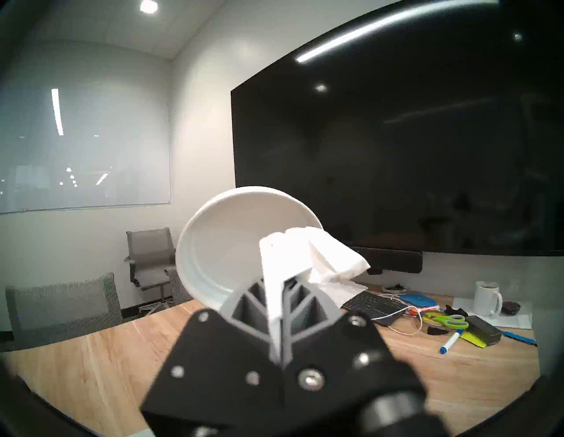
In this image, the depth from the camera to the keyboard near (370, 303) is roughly 74 cm.
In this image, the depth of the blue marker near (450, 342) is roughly 47 cm.
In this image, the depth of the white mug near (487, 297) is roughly 55 cm.
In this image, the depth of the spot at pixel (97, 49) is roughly 172 cm.
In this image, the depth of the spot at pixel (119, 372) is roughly 43 cm.
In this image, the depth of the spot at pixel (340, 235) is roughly 90 cm.
